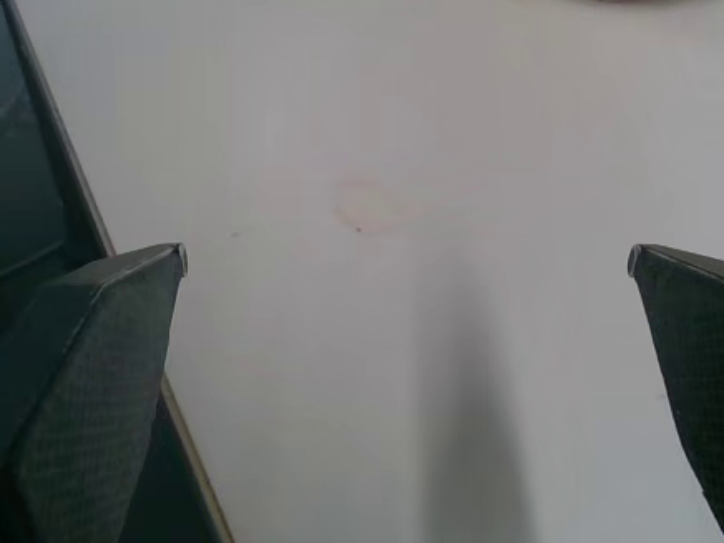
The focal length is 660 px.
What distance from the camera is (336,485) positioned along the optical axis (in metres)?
0.127

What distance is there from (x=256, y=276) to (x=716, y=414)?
0.336 feet

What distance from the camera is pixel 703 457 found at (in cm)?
8.2

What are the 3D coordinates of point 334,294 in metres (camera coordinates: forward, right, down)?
(0.153, -0.006, 0.005)

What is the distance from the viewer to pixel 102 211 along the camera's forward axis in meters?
0.161

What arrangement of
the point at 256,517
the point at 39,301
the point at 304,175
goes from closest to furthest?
the point at 39,301 < the point at 256,517 < the point at 304,175

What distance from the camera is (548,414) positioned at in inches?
5.50

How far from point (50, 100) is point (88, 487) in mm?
147

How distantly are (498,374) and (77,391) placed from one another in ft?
0.321

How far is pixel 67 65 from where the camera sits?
0.192m

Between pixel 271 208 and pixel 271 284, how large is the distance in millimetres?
24

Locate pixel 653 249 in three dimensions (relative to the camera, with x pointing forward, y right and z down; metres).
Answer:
(0.099, 0.044, -0.003)

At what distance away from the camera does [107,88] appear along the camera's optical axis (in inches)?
7.42

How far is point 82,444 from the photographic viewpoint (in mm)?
67

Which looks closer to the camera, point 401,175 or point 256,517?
point 256,517

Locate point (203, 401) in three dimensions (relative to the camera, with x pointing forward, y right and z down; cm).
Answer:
(13.5, -3.2, 2.6)

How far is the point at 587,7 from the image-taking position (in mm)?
234

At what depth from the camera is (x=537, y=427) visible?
138mm

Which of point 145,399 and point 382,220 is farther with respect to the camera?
point 382,220

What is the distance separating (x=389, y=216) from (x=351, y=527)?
0.077 m

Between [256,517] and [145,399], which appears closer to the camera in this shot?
[145,399]

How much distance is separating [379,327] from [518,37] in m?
0.129

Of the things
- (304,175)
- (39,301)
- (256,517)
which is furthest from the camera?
(304,175)
